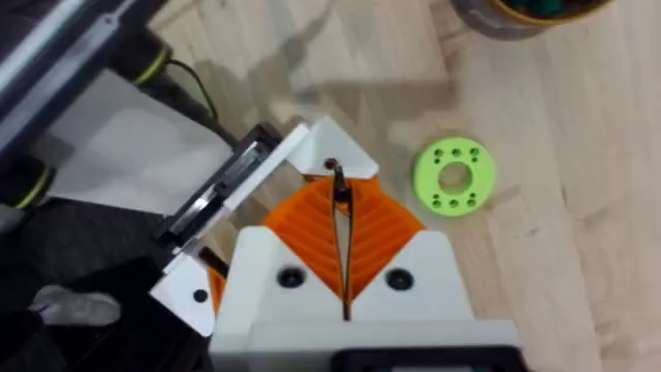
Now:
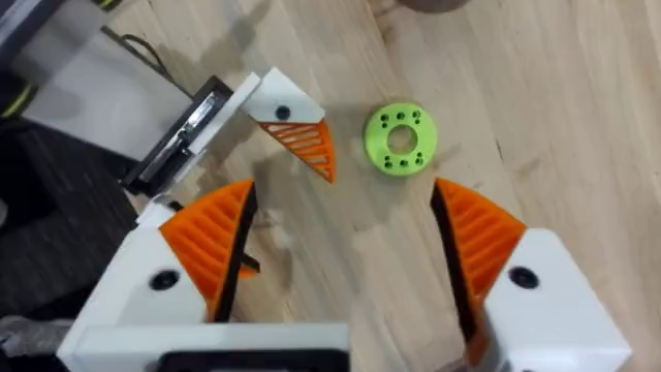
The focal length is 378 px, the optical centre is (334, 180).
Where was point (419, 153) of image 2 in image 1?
[473, 194]
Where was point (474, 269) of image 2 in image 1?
on the gripper
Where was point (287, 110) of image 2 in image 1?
[336, 163]
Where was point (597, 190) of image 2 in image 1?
out of view
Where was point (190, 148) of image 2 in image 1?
[225, 202]
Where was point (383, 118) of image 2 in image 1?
[437, 153]
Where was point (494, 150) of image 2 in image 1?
[557, 195]
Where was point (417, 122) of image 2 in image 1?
[474, 160]
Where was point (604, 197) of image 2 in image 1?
out of view
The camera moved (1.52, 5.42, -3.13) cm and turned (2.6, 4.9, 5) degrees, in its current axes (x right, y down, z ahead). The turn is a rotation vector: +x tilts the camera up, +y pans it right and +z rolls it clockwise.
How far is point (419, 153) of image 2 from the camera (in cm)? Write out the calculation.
Match in image 1: (473, 194)
Lens distortion: small
Without the rotation = (473, 194) rotated by (-2.6, -4.9, -5) degrees = (439, 200)
Disparity in y = 200 − 153 = 47 px
Pixels from centre = 200 − 180 = 20 px
Depth = (focal length × move down − pixels from centre × move ahead) ÷ disparity = (378 × 5.42 − 20 × (-3.13)) ÷ 47 = (2048.76 − (-62.6)) ÷ 47 = 2111.36 ÷ 47 = 44.9 cm
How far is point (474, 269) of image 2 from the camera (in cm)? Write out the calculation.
Match in image 1: it moves with the camera, so can't triangulate
Depth by eye ≈ 12.8 cm
